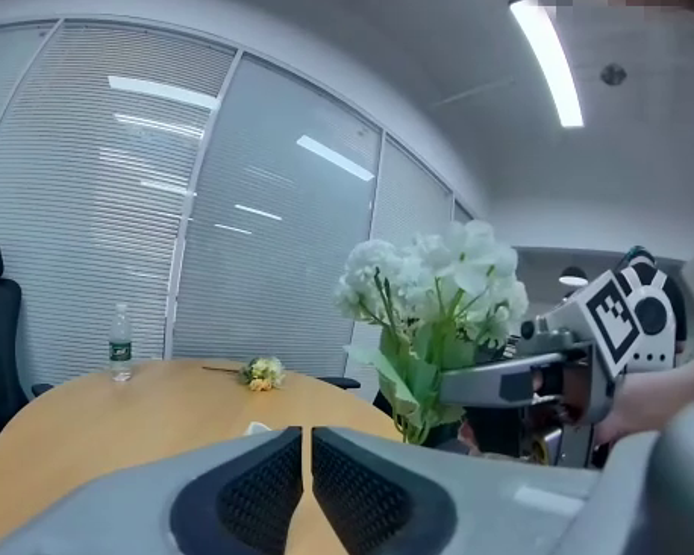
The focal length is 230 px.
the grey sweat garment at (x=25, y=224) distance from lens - Not found.
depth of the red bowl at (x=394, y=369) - Not visible.
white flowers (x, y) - (x=435, y=290)
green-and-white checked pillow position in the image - Not visible.
